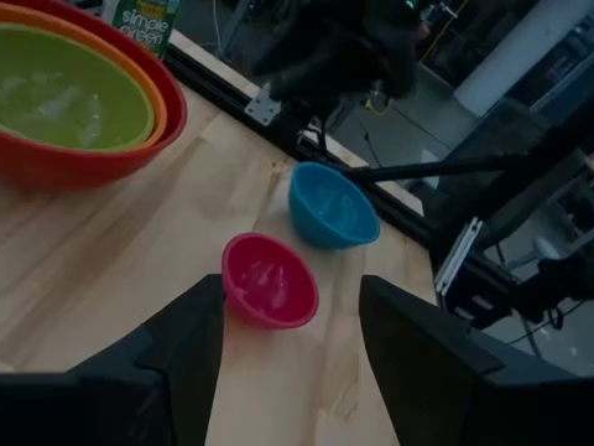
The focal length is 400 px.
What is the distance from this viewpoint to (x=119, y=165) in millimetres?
337

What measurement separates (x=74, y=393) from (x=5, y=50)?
0.482 metres

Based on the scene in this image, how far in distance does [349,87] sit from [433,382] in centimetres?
31.7

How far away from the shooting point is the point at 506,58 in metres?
5.097

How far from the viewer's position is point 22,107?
0.382m

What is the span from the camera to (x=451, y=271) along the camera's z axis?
2.369ft

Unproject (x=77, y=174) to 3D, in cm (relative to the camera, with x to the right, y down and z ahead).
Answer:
(-18.6, -4.1, 32.4)

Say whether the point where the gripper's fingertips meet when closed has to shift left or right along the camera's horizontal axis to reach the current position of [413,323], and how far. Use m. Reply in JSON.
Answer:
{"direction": "right", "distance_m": 0.022}

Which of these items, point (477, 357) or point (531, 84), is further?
point (531, 84)

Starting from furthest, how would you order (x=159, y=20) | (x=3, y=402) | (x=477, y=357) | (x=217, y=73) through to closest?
1. (x=217, y=73)
2. (x=159, y=20)
3. (x=477, y=357)
4. (x=3, y=402)

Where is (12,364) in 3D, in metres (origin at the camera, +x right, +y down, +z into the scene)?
(-0.209, 0.104, 0.275)

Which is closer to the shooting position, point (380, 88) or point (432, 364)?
point (432, 364)

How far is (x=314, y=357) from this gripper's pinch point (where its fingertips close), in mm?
366

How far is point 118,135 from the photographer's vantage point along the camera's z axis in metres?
0.418

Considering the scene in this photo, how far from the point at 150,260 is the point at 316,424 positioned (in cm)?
23.4

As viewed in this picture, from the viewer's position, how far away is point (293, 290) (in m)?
0.459

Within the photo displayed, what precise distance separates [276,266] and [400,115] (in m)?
4.431

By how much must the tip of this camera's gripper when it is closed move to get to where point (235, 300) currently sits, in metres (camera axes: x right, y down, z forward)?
(-0.060, 0.054, 0.270)

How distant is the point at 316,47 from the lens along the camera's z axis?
0.390m

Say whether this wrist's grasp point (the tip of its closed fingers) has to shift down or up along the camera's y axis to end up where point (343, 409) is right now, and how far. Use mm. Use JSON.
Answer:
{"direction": "down", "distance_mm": 177}

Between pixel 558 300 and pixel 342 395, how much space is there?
1.662 feet

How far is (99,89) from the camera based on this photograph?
439mm

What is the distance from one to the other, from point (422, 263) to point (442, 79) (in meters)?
5.487

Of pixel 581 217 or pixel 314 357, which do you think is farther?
pixel 581 217

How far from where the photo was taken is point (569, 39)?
4.911 meters

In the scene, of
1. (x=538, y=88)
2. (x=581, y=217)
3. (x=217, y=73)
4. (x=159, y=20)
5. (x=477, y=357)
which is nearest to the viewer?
(x=477, y=357)

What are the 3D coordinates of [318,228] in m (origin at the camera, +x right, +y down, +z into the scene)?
(0.027, 0.007, 0.533)
